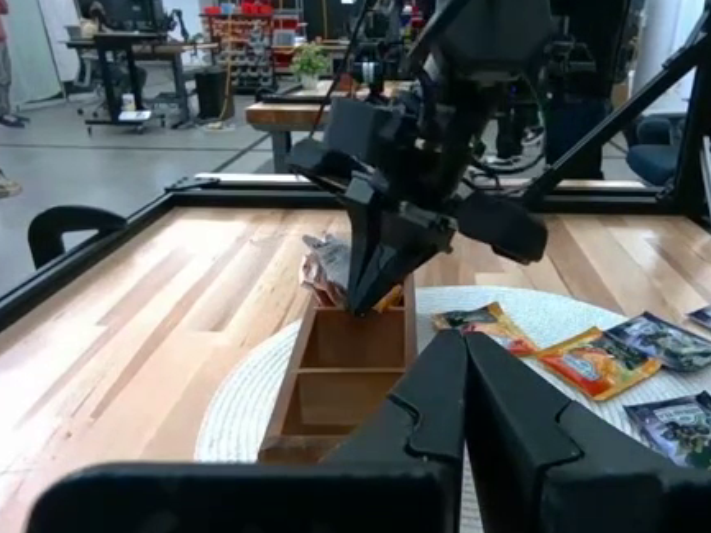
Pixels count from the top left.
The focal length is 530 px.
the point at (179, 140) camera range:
4267mm
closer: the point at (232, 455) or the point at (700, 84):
the point at (232, 455)
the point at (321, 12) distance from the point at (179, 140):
1509mm
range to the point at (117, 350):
448mm
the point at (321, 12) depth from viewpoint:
3518mm
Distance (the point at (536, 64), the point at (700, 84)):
500mm
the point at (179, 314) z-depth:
498mm
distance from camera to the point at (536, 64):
273mm
